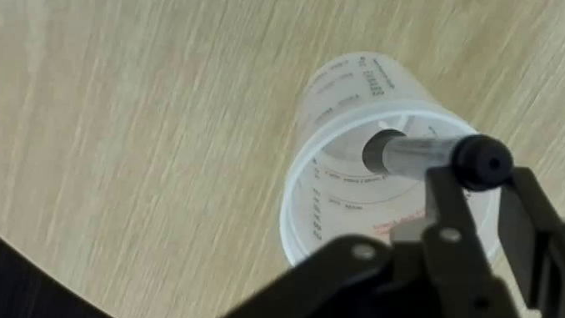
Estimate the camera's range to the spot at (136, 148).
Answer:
13.2 inches
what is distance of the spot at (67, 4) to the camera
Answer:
11.8 inches
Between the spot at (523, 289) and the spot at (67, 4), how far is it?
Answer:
9.7 inches
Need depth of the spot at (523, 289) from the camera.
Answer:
5.5 inches
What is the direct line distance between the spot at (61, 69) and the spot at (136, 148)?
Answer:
2.1 inches
